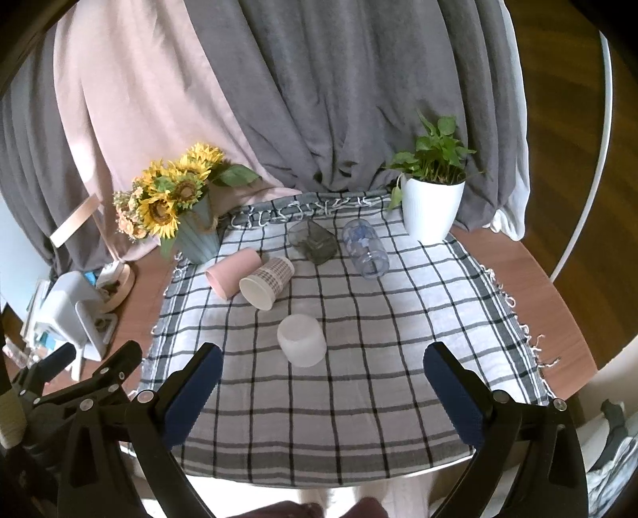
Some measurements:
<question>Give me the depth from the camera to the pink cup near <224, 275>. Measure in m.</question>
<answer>0.434m</answer>
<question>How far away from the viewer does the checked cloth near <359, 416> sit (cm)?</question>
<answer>29.0cm</answer>
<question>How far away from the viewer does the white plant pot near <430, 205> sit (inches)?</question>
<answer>17.3in</answer>
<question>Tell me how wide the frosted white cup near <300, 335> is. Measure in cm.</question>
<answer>6.2cm</answer>
